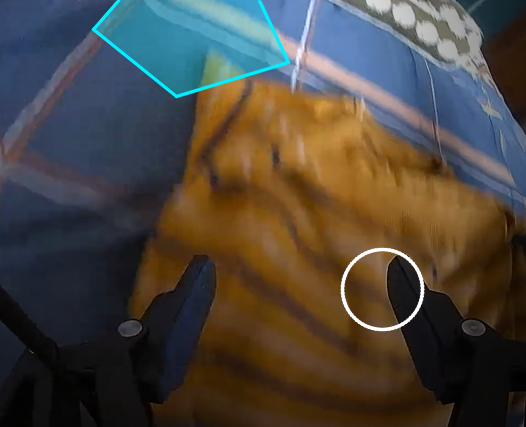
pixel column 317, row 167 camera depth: 24cm
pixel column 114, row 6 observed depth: 22cm
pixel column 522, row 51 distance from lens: 201cm
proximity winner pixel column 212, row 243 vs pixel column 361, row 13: pixel column 212, row 243
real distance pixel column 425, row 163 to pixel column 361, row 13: 26cm
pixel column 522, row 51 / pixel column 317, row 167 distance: 315cm
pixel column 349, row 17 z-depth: 41cm
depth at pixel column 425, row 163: 33cm
